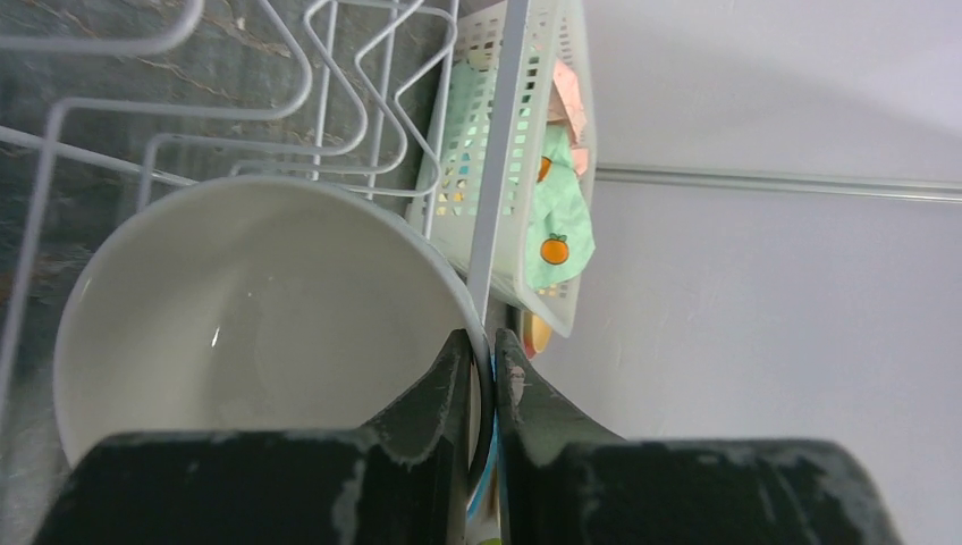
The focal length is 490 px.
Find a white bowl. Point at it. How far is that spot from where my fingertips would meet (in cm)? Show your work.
Where the fingertips would meet: at (482, 335), depth ≈ 14.9 cm
White bowl: at (269, 305), depth ≈ 16.5 cm
Ahead = object depth - fingertip depth = 16.5 - 14.9 = 1.6 cm
Right of the fingertips ≈ -7.2 cm
Down from the fingertips ≈ -0.8 cm
Total distance = √(ahead² + right² + down²) = √(1.6² + (-7.2)² + (-0.8)²) = 7.4 cm
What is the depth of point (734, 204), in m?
0.92
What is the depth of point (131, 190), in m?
0.17
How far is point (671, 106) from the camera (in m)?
0.68
